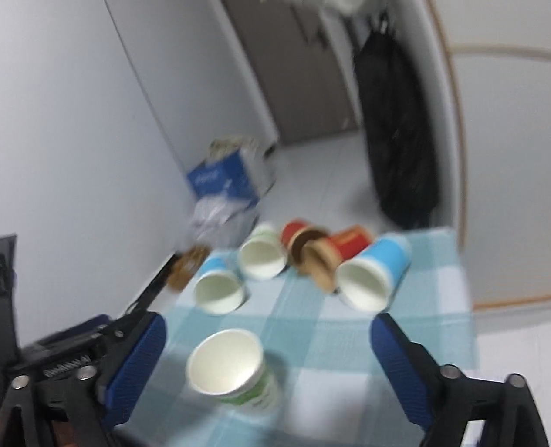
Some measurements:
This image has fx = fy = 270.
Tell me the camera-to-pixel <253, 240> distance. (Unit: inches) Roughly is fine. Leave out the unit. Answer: 16
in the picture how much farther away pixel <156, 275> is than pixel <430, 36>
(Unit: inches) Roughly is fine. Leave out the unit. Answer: 40
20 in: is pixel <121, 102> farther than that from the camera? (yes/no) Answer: Yes.
